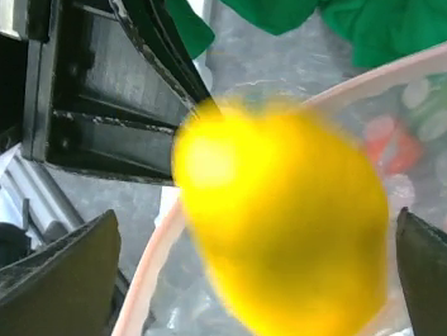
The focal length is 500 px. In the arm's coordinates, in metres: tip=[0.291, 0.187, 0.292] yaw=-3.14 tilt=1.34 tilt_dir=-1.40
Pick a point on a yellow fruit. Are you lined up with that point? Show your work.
Yellow fruit: pixel (285, 226)
Going straight down, the gripper lands at: (256, 226)
Error right in the picture ≈ 0.009 m
Error up in the picture ≈ -0.001 m
Picture right, in the arm's axes = (cos(yaw), sin(yaw)) = (cos(-3.14), sin(-3.14)) = (-1.000, -0.002)
Picture up, in the arm's axes = (-sin(yaw), cos(yaw)) = (0.002, -1.000)
Move = error right · picture right + error up · picture up = 0.009 · (-1.000, -0.002) + (-0.001) · (0.002, -1.000) = (-0.009, 0.001) m
New position = tip + move = (0.291, 0.187) + (-0.009, 0.001) = (0.282, 0.188) m
Length of the move = √((-0.009)² + 0.001²) = 0.009 m
Lined up (within 0.02 m)? 0.009 < 0.02, so yes
